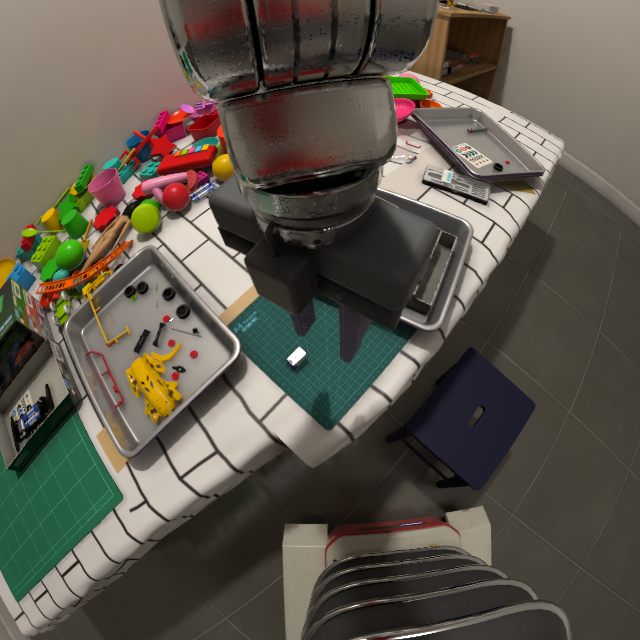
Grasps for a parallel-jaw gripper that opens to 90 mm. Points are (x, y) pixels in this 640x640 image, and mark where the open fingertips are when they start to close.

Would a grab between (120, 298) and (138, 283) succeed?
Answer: Yes

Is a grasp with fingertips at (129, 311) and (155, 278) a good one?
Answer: Yes

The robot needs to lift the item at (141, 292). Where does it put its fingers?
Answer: [[123, 300], [151, 281]]

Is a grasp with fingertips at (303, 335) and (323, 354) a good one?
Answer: No

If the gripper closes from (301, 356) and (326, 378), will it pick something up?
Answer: No

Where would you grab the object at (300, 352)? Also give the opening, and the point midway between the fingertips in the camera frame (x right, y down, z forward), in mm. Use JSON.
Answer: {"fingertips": [[286, 350], [307, 370]], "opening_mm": 41, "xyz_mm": [-32, 56, 435]}

